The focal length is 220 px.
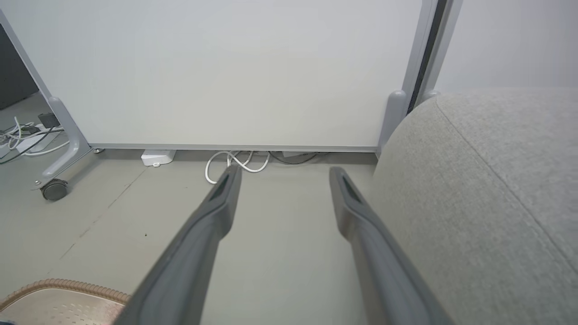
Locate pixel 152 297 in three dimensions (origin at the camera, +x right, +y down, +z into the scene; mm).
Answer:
(-33, 33, 53)

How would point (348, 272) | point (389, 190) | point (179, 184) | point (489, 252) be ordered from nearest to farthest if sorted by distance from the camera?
point (489, 252) < point (389, 190) < point (348, 272) < point (179, 184)

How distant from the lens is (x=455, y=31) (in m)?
0.440

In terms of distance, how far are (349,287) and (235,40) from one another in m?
0.566

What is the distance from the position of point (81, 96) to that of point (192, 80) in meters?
0.359

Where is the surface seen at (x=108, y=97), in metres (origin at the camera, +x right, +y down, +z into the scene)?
(-0.501, -0.182, 0.610)

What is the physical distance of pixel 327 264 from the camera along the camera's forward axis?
45.4cm

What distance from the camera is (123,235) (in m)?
0.527

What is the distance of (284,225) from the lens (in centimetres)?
53.2

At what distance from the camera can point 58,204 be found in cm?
61.9

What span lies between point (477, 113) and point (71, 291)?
0.523 m

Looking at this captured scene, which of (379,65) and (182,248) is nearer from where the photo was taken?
(182,248)

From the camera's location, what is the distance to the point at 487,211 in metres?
0.142

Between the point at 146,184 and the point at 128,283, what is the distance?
1.020 ft

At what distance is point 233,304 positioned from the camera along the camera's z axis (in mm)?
404

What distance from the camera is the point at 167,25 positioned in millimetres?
484

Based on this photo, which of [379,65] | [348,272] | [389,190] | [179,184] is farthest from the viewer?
[179,184]

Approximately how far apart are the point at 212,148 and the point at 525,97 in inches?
26.47

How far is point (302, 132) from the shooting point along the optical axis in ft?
2.044

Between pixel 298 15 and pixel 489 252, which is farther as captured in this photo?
pixel 298 15

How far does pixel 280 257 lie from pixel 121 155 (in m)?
0.713

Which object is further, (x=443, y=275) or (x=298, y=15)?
(x=298, y=15)

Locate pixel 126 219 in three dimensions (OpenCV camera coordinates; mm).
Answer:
(-413, 150, 564)
